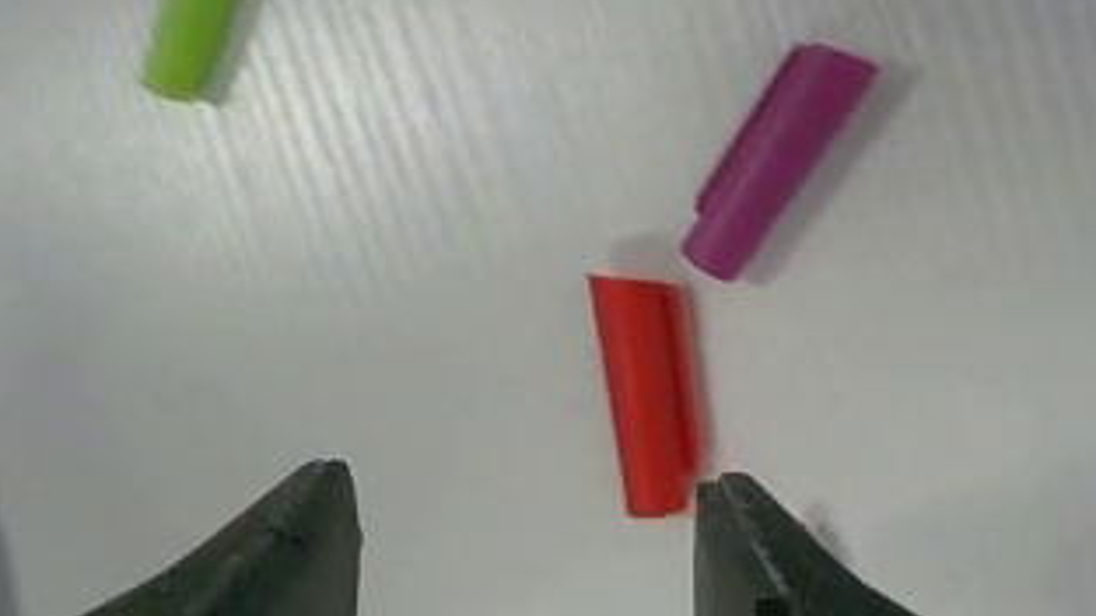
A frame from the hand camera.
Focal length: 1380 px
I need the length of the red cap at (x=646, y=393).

40 mm

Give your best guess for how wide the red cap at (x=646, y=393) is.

15 mm

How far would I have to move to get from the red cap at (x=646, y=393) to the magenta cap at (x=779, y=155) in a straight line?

45 mm

